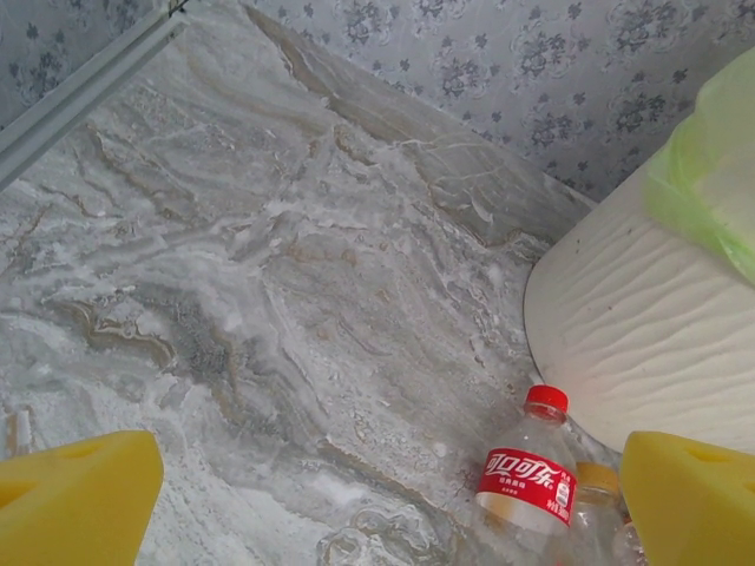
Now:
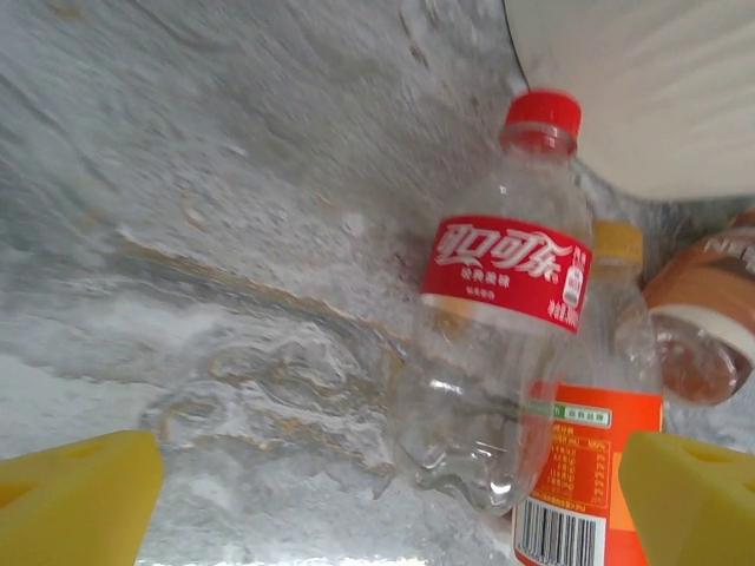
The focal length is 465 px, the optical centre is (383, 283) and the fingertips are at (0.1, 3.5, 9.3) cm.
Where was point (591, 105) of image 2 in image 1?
[577, 394]
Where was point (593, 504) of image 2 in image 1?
out of view
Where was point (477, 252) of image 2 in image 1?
[507, 469]
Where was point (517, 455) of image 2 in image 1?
out of view
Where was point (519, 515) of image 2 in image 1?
out of view
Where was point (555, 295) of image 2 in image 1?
[551, 496]
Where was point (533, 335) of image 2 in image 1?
[540, 521]
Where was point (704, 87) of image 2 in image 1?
[629, 391]
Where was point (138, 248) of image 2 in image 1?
[333, 447]
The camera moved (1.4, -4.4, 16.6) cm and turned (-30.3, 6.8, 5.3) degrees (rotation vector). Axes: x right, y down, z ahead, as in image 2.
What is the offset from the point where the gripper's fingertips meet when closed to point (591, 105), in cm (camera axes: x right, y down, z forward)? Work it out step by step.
Match in image 1: (577, 394)
Lens distortion: small
Without the rotation = (577, 394) rotated by (30.3, -6.8, -5.3) degrees = (516, 127)
Parallax in x = 516 - 591 = -75 px
Pixels from centre = 516 - 383 = 133 px
Depth = (focal length * move right - pixels from centre * move ahead) / parallax = (465 * 1.4 - 133 * 16.6) / (-75) = (651 - 2207.8) / (-75) = -1556.8 / (-75) = 20.8 cm
Right of the camera ~ 9.4 cm
Down from the camera ~ -8.1 cm
From the fingertips = (right, down, depth) - fingertips = (9.4, -8.1, 20.8) - (0.1, 3.5, 9.3) = (9.3, -11.6, 11.5) cm
If I closed now, would that point be between the fingertips? no
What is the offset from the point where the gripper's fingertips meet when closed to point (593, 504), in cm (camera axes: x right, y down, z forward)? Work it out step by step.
Match in image 1: out of view, so can't triangulate
Estimated depth ~ 17.4 cm
Right of the camera ~ 8.0 cm
Down from the camera ~ 8.4 cm
From the fingertips = (right, down, depth) - fingertips = (8.0, 8.4, 17.4) - (0.1, 3.5, 9.3) = (7.9, 4.9, 8.1) cm
If I closed now, would that point be between the fingertips? no
